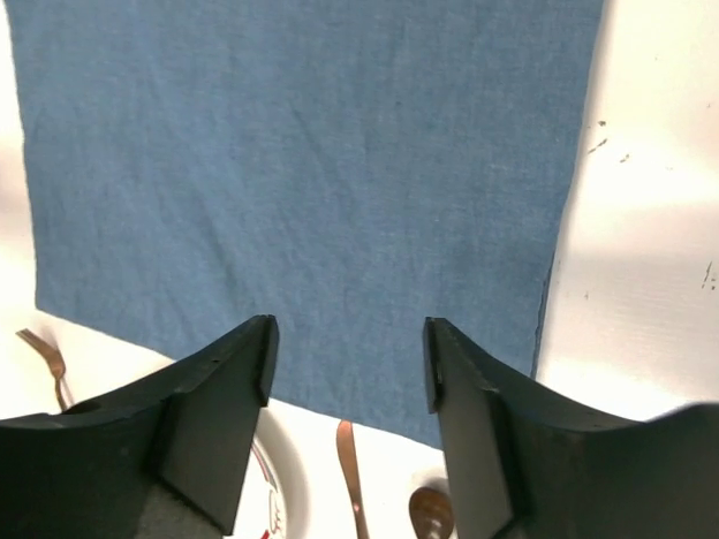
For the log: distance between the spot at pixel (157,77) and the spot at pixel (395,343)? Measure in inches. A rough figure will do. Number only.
10
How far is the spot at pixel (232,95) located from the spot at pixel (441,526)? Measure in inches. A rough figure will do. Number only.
13
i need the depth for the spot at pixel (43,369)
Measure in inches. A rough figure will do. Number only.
19
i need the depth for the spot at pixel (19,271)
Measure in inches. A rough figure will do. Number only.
19
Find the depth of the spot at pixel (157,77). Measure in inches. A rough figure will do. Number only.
13
